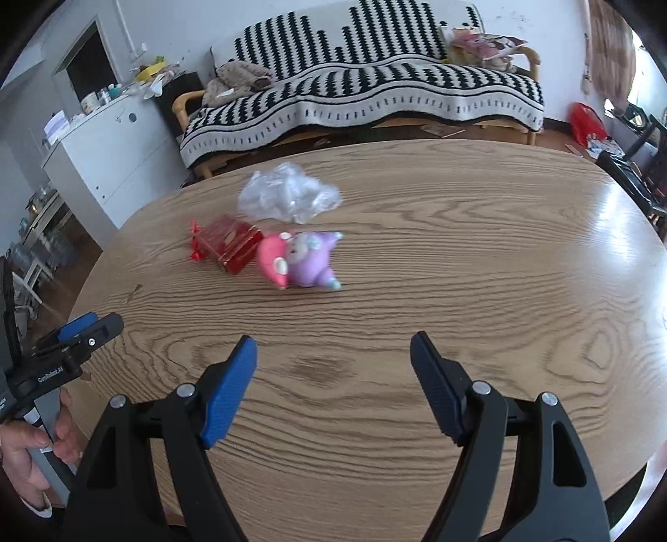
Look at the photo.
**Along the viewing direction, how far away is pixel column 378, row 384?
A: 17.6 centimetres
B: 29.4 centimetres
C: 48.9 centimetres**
A

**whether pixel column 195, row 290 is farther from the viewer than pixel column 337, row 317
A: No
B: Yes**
B

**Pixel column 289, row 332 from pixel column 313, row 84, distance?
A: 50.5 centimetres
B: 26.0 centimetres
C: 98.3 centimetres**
C

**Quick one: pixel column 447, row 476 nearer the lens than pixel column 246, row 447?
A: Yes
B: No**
A

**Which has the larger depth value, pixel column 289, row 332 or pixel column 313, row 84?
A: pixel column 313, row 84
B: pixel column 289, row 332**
A

